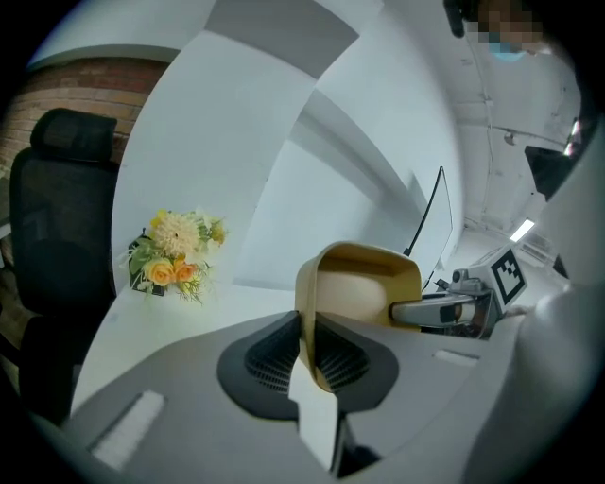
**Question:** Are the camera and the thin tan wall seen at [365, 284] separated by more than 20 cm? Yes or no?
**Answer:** no

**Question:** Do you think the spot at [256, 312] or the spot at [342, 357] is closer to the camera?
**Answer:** the spot at [342, 357]

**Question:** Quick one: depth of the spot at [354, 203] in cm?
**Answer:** 77 cm

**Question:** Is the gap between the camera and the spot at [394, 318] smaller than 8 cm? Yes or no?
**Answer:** no

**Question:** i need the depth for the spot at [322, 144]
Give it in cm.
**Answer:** 56 cm

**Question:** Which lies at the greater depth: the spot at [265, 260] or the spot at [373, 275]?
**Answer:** the spot at [265, 260]

